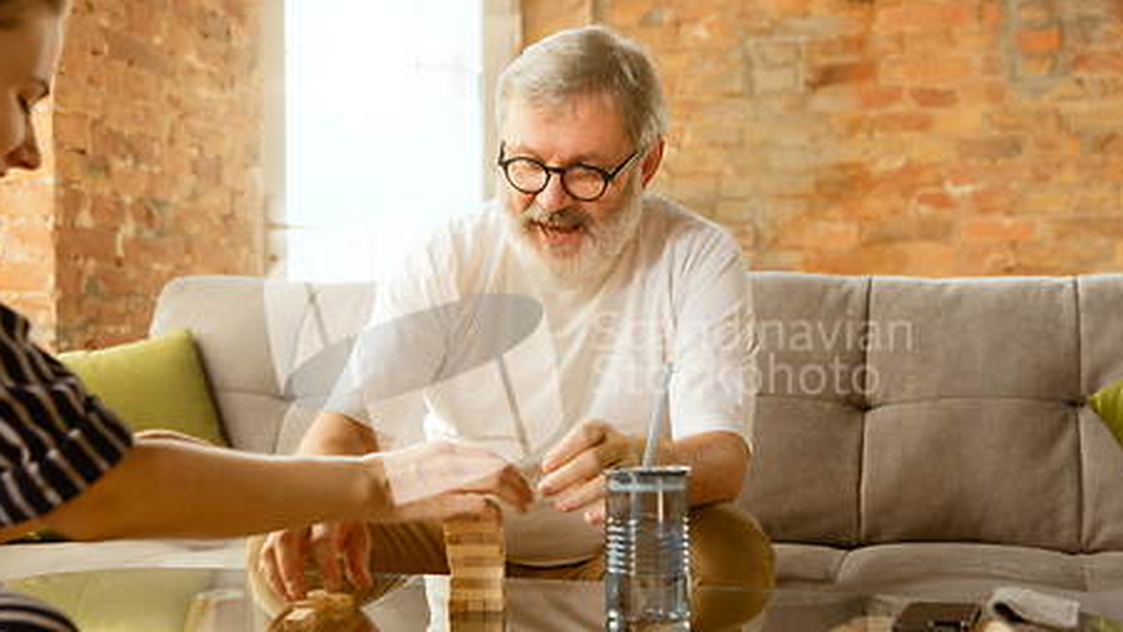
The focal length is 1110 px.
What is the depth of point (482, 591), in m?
1.165
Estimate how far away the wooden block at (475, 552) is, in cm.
114.5
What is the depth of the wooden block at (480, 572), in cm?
115.4
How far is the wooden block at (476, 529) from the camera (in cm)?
113.6
